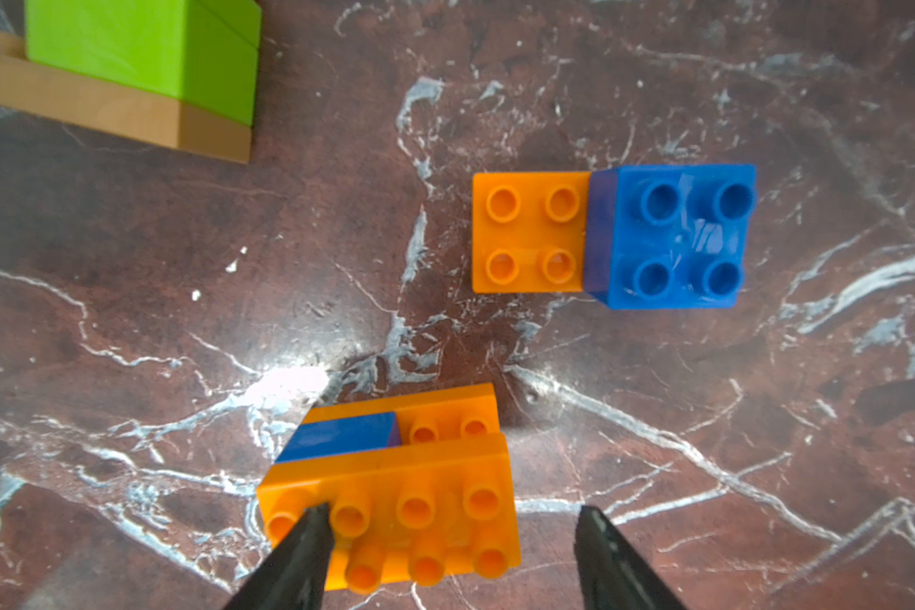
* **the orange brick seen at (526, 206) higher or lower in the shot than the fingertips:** Higher
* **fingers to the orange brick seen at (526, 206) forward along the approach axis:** 4.5 cm
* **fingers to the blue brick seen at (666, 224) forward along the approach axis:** 2.6 cm
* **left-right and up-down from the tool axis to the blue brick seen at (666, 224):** Right 5.0 cm, then up 6.4 cm
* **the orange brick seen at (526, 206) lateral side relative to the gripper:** Right
